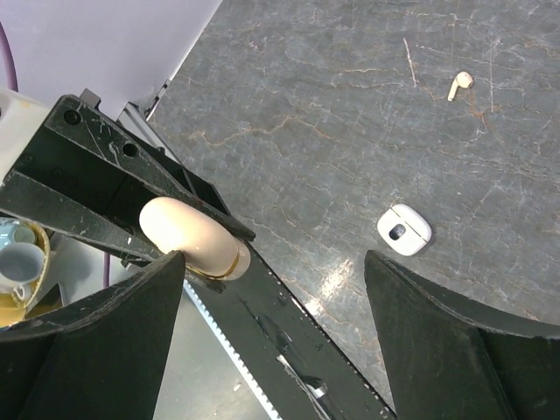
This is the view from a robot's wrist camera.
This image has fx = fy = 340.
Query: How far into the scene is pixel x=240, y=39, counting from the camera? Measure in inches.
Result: 22 inches
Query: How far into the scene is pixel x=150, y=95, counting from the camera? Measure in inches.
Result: 28 inches
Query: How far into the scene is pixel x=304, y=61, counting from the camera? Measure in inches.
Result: 19 inches
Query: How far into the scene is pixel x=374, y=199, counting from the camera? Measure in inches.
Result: 16 inches
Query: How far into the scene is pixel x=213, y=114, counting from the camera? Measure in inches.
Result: 22 inches
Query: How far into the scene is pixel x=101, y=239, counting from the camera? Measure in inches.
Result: 7 inches
